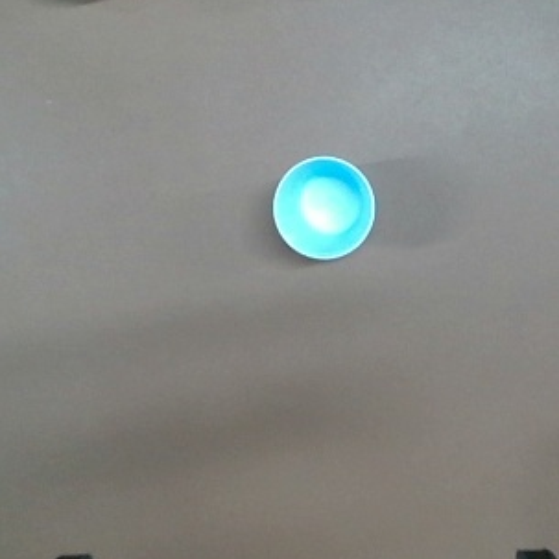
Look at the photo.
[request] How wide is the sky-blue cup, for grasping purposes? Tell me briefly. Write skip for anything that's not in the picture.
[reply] The sky-blue cup: about 8.3 centimetres.
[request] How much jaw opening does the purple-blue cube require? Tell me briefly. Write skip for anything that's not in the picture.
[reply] skip
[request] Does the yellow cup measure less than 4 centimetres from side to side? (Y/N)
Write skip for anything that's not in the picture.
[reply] skip
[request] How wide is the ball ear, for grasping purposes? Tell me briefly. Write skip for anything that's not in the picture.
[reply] skip
